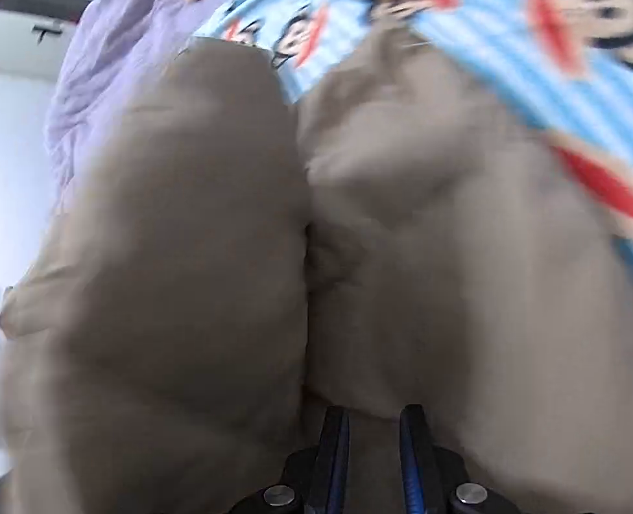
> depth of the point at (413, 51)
17.0 cm
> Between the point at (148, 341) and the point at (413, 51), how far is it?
16.6 cm
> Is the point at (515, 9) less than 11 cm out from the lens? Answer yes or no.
no
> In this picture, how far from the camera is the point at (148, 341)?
8.8 cm
